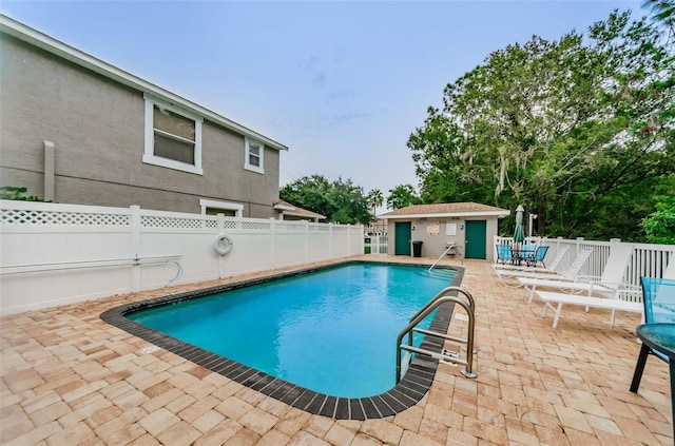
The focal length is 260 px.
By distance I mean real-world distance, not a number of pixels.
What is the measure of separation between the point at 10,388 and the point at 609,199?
23.9 m

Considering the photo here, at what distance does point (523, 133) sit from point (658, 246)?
12.1 m

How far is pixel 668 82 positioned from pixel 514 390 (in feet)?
27.8

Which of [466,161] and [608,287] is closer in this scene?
[608,287]

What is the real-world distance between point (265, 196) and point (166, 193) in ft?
13.8

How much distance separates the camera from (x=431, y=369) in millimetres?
2703

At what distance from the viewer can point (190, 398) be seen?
222cm

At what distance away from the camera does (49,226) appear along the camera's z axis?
14.9 feet

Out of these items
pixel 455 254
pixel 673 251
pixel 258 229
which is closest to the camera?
pixel 673 251

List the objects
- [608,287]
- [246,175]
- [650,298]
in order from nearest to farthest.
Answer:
[650,298]
[608,287]
[246,175]

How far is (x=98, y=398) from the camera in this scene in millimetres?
2217

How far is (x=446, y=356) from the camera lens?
2.82 meters

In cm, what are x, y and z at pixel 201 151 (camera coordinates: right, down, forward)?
(-475, -251, 901)

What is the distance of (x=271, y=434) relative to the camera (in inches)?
71.8

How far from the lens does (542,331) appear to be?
381 centimetres

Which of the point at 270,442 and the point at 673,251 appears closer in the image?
the point at 270,442

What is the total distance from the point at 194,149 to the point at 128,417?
8.65 meters

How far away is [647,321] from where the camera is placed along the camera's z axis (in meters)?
2.59

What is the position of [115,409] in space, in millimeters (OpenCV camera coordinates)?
(-1792, 1507, 2074)

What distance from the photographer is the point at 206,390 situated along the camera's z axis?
7.66 feet

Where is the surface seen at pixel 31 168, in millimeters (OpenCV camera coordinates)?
(-6847, -1226, 5742)

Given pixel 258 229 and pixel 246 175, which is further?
pixel 246 175

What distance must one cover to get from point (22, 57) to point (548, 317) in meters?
11.9
